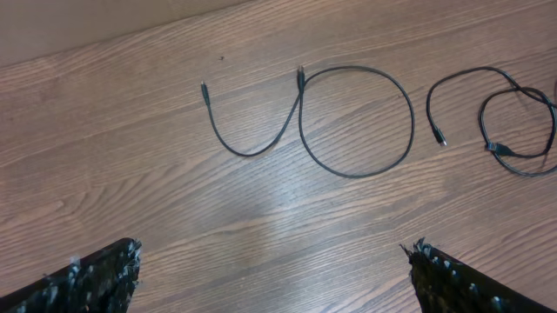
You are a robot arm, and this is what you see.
If I'm looking through this camera, how far away is the point at x=69, y=32?
A: 10cm
B: 46cm
C: 102cm
D: 21cm
B
Please give distance of the point at x=527, y=41 from the point at x=134, y=205.
A: 425cm
B: 240cm
C: 77cm
D: 136cm
C
What's nearer the camera in this picture, the point at x=527, y=41 or the point at x=139, y=249?
A: the point at x=527, y=41
B: the point at x=139, y=249
B
i need the depth for the point at x=218, y=40
A: 14cm
B: 51cm
C: 27cm
D: 98cm
B
What's the distance to the point at x=146, y=133 from the camera position?
A: 24cm
B: 47cm
B
Where along the depth axis is the point at x=77, y=130, counting from the camera?
A: 47cm
B: 30cm
A
How far off is the point at x=134, y=205 from whoever took this picture?
A: 29cm
B: 70cm
C: 45cm
D: 109cm
C
